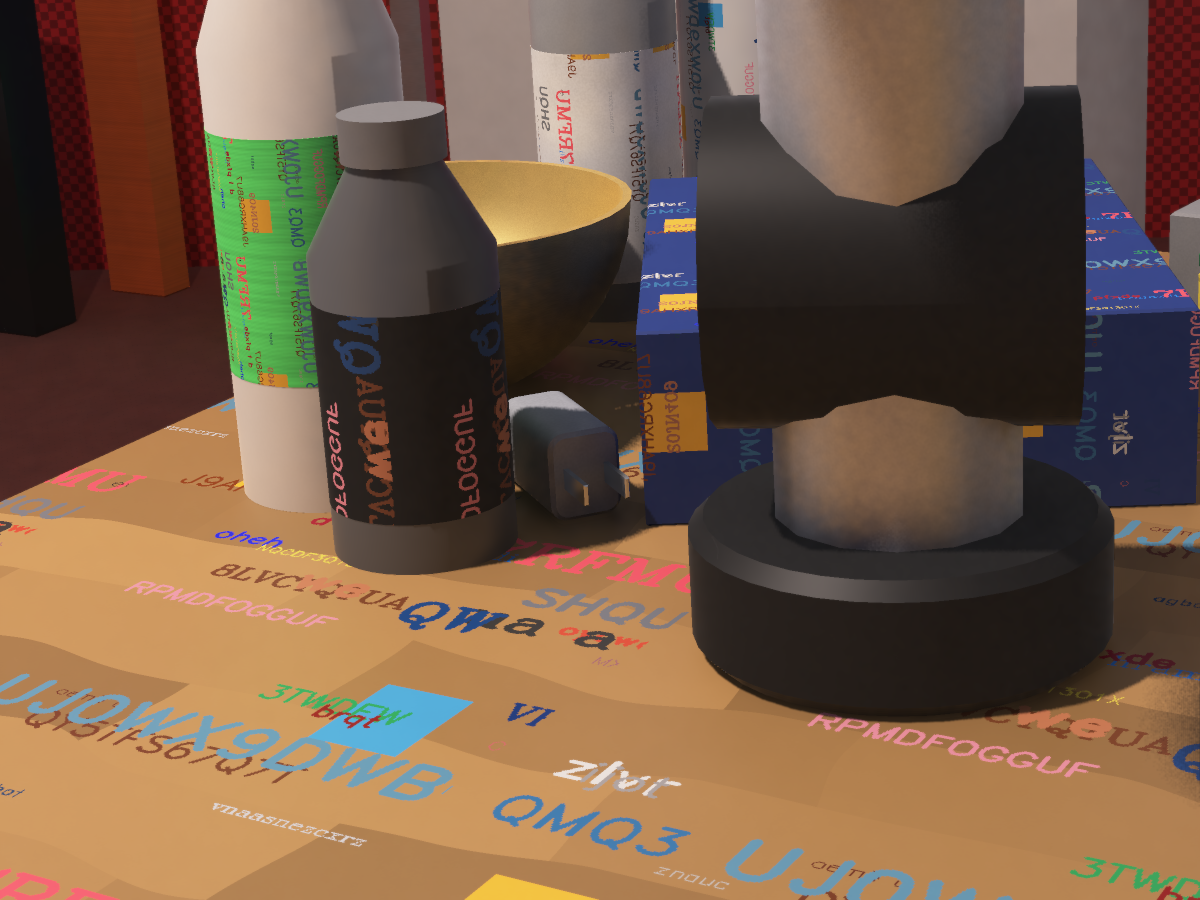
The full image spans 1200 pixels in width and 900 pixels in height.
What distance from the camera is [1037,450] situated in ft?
2.29

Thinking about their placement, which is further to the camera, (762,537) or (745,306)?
(762,537)

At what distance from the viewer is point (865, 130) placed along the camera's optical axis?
1.803 feet

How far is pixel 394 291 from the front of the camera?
0.66 metres

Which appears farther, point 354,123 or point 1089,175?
point 1089,175

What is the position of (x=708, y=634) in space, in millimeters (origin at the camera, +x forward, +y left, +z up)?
(605, -27, -46)

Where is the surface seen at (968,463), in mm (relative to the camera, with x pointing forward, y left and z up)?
(582, -88, -3)

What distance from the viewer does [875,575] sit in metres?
0.57

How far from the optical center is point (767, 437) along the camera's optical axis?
70.0 cm

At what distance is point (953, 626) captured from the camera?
0.57m

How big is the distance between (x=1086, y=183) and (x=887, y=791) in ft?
1.15

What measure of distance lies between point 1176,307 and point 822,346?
165 mm

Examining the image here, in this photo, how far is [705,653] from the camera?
0.61 m

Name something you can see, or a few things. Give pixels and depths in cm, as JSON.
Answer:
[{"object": "bottle", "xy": [410, 353], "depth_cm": 66.4}]

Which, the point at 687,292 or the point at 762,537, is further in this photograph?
the point at 687,292

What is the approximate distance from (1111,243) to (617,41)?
0.715 ft

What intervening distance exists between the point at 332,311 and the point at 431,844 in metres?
0.19

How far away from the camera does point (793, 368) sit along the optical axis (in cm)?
56.8
